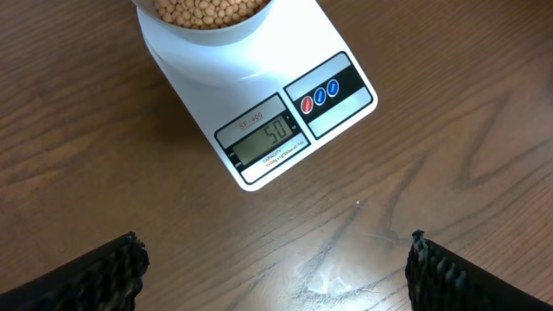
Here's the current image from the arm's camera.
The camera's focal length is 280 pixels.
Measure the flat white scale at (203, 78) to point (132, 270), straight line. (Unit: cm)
17.2

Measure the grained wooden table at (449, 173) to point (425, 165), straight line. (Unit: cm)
2.6

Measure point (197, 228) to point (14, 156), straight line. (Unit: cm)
17.4

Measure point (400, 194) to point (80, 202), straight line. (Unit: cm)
29.4

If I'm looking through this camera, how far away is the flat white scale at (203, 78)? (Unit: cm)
23.1

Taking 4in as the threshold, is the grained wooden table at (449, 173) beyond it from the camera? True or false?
True.

